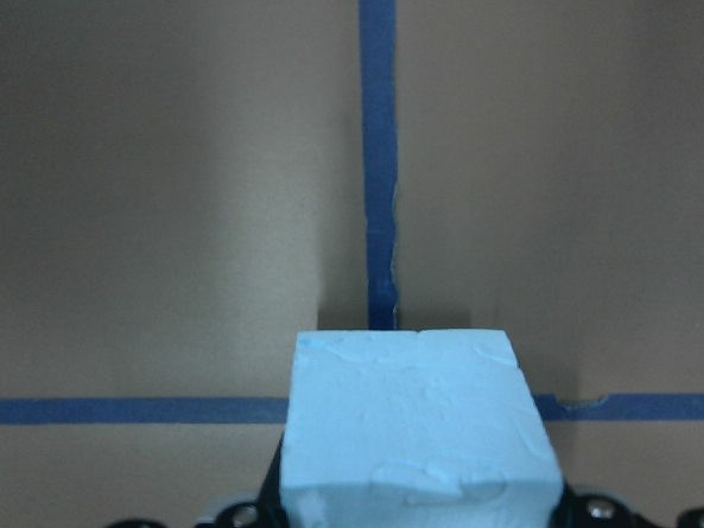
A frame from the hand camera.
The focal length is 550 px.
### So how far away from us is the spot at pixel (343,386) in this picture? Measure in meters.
0.137

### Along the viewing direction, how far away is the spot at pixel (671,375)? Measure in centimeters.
17.1

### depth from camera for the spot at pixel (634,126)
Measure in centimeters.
15.1

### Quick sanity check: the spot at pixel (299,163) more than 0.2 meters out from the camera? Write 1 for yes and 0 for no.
0

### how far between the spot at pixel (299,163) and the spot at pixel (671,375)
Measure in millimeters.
132

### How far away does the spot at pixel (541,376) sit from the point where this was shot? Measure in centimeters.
17.5

